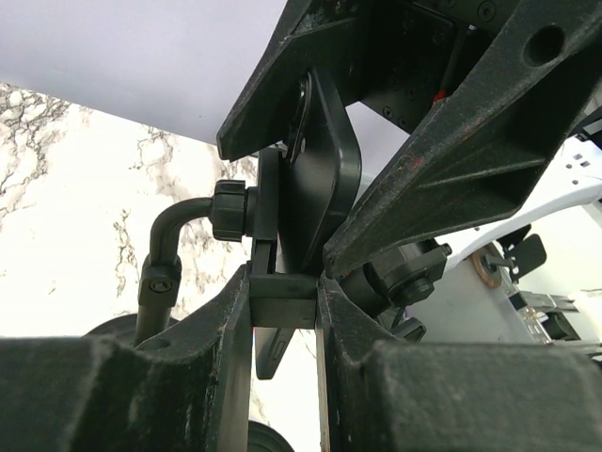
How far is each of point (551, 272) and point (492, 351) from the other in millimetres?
1033

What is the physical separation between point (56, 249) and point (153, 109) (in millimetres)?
267

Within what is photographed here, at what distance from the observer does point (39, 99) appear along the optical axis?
15.93 inches

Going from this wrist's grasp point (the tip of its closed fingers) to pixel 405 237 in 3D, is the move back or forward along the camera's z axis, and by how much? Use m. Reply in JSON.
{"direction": "back", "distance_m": 0.027}

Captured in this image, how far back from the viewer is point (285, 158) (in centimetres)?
15.6

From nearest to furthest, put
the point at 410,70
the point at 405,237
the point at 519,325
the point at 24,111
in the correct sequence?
1. the point at 405,237
2. the point at 410,70
3. the point at 24,111
4. the point at 519,325

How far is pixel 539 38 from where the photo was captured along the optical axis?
0.298 feet

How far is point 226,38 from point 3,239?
340 mm

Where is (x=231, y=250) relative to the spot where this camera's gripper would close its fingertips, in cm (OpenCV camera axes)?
(-7.7, 0.4, 27.9)

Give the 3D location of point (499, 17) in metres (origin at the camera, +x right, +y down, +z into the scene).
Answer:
(0.062, -0.068, 0.116)

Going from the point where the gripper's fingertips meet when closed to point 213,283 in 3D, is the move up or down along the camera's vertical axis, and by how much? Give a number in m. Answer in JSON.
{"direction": "down", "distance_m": 0.037}

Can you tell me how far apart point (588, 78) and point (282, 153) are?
0.11 m

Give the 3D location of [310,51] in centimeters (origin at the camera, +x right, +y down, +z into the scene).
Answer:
(0.3, -6.9, 14.0)

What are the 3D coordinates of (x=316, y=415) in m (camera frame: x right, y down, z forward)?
(0.013, 0.180, 0.356)

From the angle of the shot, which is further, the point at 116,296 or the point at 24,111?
the point at 24,111

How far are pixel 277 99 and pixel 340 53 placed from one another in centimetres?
3.5

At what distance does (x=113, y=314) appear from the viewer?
0.31 m

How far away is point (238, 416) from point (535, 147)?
123mm

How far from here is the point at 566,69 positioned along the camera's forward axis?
10.4 cm

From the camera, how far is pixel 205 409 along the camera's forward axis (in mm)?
64

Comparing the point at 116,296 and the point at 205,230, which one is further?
the point at 205,230

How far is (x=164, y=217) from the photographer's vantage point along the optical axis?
0.16m

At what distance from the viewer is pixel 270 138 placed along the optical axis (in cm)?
15.6

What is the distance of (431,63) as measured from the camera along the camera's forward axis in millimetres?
142

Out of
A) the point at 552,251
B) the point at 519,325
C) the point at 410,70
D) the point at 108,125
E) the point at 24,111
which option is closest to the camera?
the point at 410,70

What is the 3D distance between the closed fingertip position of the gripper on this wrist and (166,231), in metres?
0.06

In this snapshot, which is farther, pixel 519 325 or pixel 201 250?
pixel 519 325
